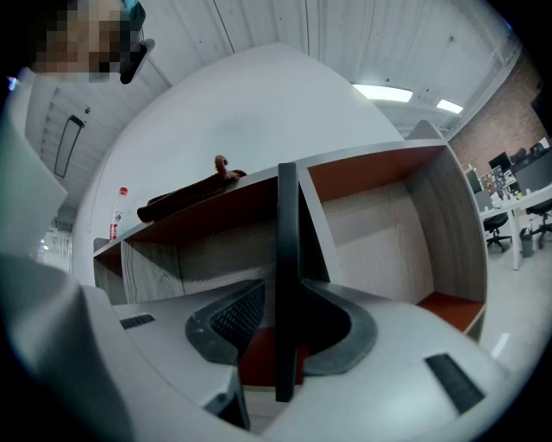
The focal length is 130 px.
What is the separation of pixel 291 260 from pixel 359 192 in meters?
0.21

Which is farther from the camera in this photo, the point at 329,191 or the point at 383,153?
the point at 329,191

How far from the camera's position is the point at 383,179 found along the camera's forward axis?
0.633 ft

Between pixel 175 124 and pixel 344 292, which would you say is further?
pixel 175 124

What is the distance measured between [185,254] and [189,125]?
0.43m

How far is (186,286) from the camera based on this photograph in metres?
0.25

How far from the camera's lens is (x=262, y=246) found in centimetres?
24.3

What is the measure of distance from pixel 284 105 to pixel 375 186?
1.080ft

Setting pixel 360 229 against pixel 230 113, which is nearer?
pixel 360 229

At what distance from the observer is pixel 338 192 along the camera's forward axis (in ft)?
0.68

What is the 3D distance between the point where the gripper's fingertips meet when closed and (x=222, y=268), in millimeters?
181

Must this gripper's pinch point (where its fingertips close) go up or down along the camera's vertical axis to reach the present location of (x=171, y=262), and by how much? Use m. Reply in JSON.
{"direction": "down", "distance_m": 0.047}

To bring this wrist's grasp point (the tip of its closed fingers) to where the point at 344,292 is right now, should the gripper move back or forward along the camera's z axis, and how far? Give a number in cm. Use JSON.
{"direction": "back", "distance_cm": 3.1}

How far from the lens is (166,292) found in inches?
7.91

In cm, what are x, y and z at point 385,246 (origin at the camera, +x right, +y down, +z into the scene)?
(20.6, 5.4, 20.4)

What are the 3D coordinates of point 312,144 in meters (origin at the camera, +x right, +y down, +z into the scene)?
(0.077, -0.164, 0.262)

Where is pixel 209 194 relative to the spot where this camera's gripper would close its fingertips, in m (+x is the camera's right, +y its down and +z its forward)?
(-0.063, -0.077, 0.016)

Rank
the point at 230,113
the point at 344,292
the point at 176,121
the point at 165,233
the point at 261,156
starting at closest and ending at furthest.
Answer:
1. the point at 344,292
2. the point at 165,233
3. the point at 261,156
4. the point at 230,113
5. the point at 176,121

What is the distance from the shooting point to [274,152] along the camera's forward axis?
10.67 inches

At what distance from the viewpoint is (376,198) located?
222 mm

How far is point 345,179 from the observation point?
0.16 meters

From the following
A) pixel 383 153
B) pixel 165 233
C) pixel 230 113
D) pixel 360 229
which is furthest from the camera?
pixel 230 113

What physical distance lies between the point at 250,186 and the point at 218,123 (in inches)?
14.24

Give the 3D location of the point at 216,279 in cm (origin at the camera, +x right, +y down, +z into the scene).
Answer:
(-12.9, 12.7, 24.2)

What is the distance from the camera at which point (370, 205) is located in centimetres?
22.2

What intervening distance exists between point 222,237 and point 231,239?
0.068ft

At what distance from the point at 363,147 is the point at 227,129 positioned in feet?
1.16
